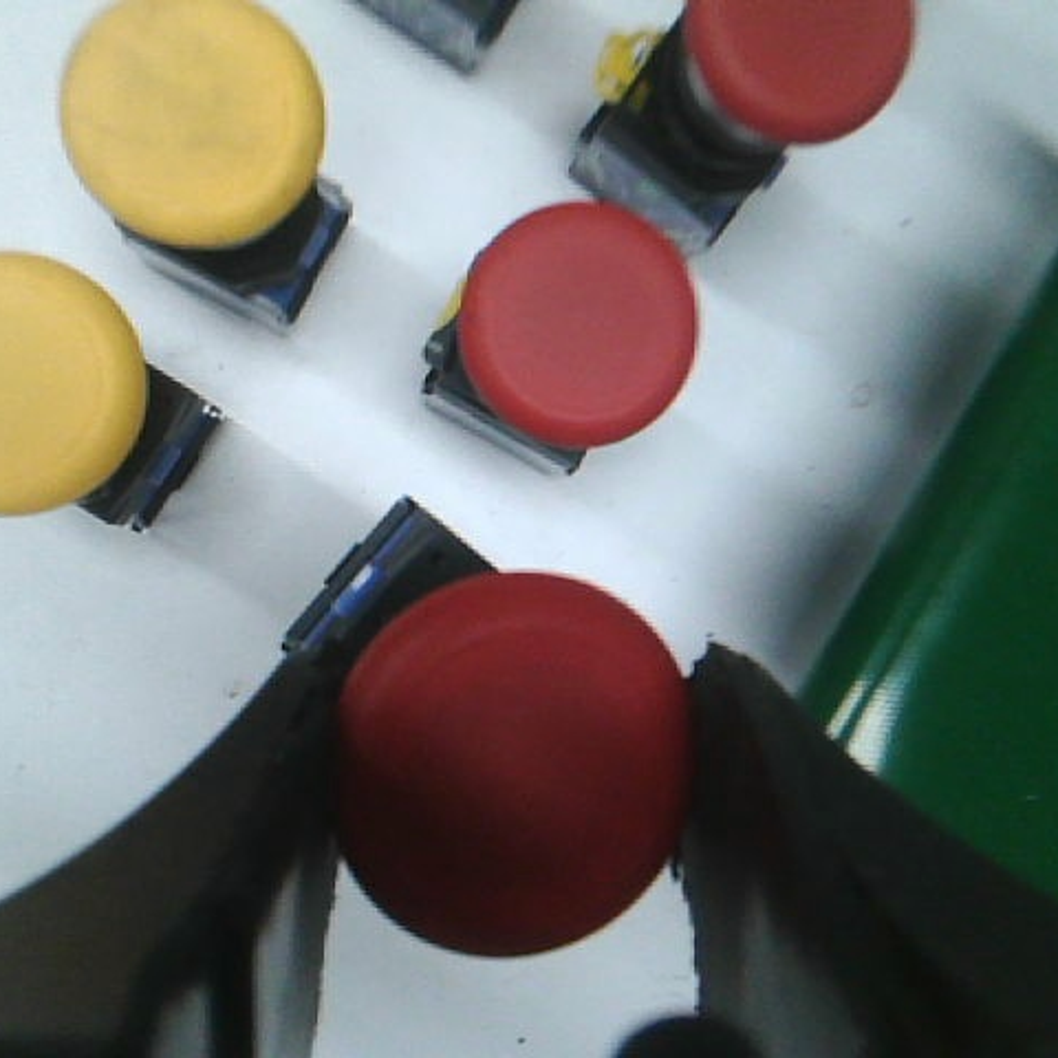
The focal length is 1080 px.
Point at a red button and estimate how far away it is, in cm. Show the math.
Location: (519, 743)
Edges: (514, 574), (514, 953)
Size in pixels = 953 - 574 = 379 px
True size ~ 3.9 cm
Depth = focal length * true size / size in pixels = 1080 * 3.9 / 379 = 11.1 cm
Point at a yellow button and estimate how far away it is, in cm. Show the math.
Location: (9, 375)
Edges: (7, 254), (7, 512)
Size in pixels = 512 - 254 = 258 px
True size ~ 3.7 cm
Depth = focal length * true size / size in pixels = 1080 * 3.7 / 258 = 15.5 cm
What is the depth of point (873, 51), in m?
0.174
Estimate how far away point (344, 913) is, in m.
0.233
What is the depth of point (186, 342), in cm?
23.2
